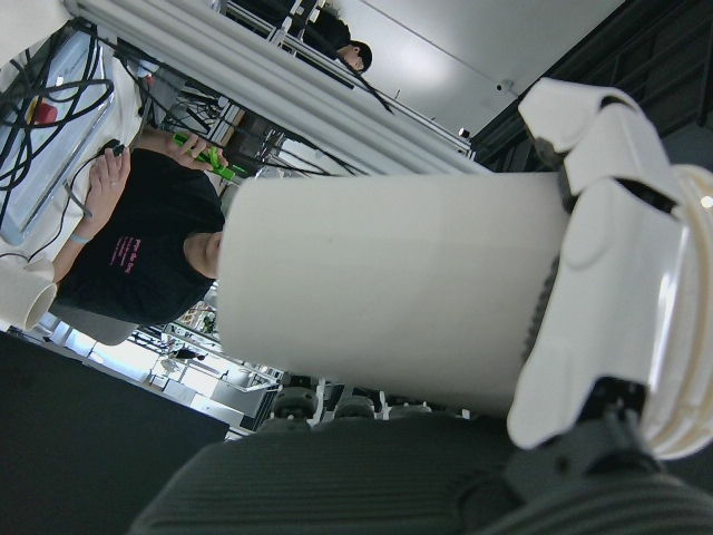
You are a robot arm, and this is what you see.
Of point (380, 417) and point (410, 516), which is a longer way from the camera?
Point (380, 417).
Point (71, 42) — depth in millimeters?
Roughly 615 millimetres.
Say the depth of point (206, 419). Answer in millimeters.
Roughly 567 millimetres.
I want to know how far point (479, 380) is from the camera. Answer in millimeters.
Roughly 115 millimetres.
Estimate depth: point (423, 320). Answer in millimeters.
Roughly 112 millimetres.
